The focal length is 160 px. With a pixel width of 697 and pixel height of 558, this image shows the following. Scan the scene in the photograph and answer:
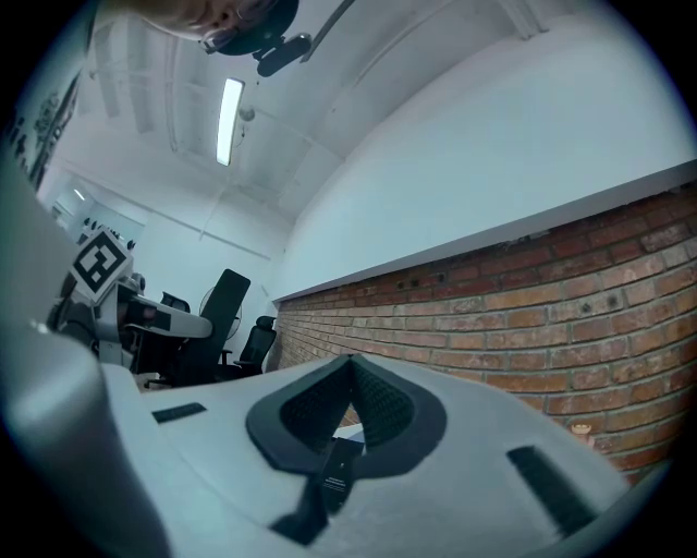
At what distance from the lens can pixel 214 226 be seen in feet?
7.498

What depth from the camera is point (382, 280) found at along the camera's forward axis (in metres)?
0.844

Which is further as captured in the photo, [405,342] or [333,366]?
[405,342]

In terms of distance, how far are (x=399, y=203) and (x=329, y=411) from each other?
796mm

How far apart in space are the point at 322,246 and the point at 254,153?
6.442 ft

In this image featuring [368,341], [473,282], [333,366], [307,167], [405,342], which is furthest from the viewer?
[307,167]

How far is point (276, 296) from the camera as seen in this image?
222.1 centimetres

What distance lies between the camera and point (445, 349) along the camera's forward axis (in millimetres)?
474

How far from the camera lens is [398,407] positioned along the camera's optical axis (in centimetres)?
6.6

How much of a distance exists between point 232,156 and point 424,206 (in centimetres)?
291.7

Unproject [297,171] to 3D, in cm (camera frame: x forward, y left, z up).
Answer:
(209.3, 75.1, 151.2)

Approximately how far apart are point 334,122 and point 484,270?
6.548ft

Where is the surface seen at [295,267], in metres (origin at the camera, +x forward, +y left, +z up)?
(1.829, 0.620, 0.097)

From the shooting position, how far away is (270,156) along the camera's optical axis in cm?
188.6

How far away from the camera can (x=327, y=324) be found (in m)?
1.150

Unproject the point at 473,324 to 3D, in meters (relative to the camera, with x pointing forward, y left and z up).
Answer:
(0.433, -0.385, -0.151)

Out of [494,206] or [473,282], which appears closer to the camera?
[494,206]

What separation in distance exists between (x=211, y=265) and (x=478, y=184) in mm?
3140

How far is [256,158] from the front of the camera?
1925mm

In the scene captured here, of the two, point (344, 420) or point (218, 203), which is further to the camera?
point (218, 203)

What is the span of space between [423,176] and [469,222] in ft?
1.198

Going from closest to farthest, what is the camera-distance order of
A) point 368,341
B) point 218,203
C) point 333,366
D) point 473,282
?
point 333,366, point 473,282, point 368,341, point 218,203

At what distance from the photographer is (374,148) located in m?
1.214
